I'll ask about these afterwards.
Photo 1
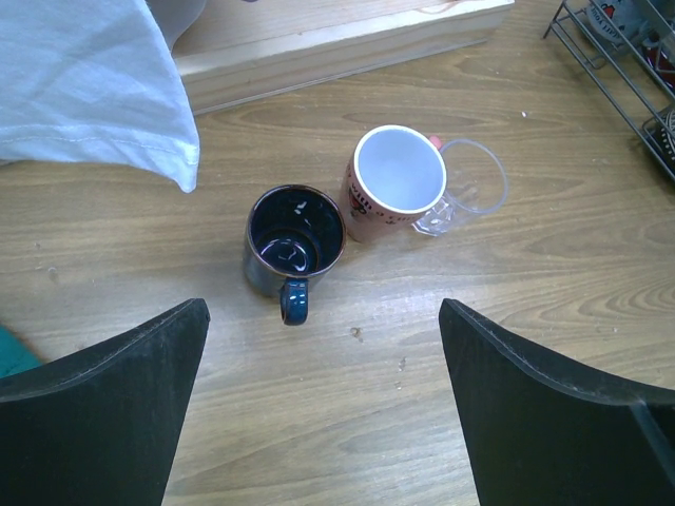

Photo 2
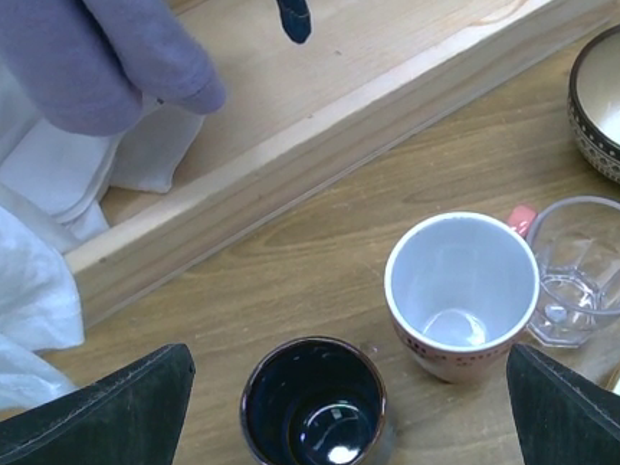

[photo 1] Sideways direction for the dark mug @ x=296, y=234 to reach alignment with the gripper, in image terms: right.
